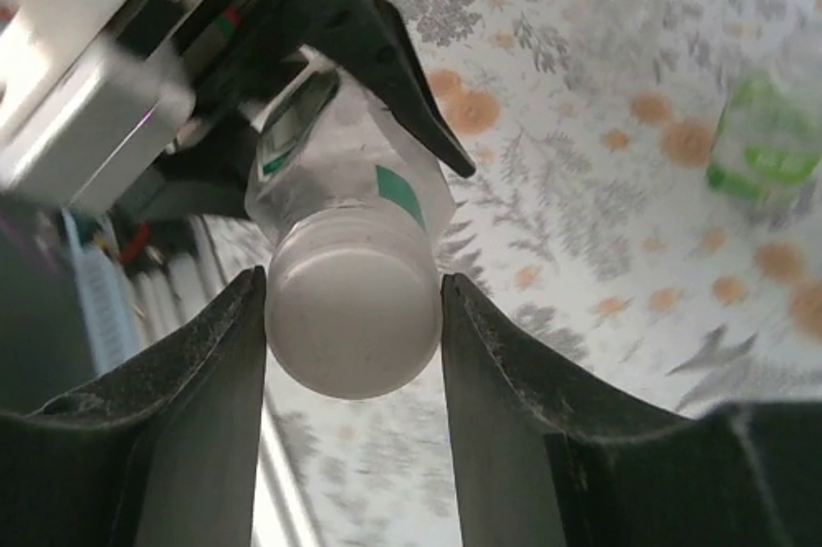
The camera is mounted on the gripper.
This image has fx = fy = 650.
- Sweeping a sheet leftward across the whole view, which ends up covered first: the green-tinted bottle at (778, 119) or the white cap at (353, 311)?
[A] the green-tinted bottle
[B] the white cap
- A
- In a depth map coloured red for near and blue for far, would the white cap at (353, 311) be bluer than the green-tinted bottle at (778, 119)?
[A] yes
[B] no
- B
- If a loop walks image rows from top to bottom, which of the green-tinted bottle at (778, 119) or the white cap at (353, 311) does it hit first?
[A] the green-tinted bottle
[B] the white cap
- A
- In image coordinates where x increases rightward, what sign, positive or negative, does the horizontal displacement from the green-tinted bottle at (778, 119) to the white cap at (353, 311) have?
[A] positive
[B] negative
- B
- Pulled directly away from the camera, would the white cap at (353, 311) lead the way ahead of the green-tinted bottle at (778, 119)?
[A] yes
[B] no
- B
